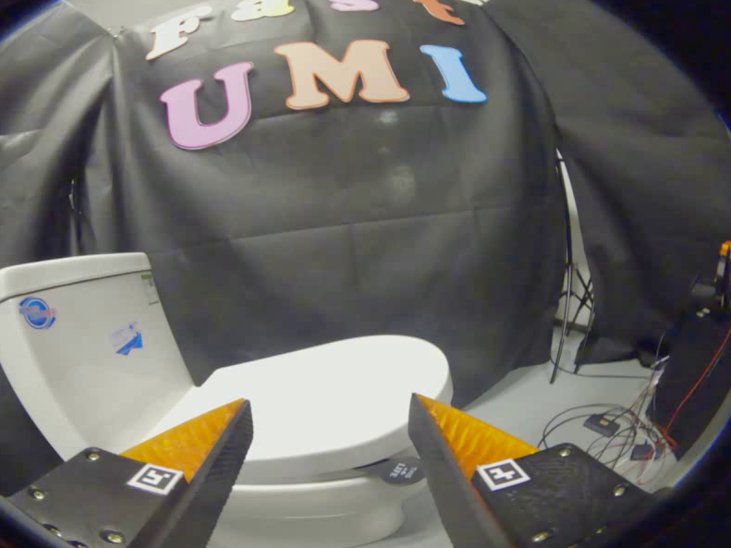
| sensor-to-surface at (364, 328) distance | 79.3 cm |
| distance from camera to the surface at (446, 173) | 80.2 cm |
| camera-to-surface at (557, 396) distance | 79.4 cm |
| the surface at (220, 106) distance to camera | 71.7 cm |
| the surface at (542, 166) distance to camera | 84.1 cm |
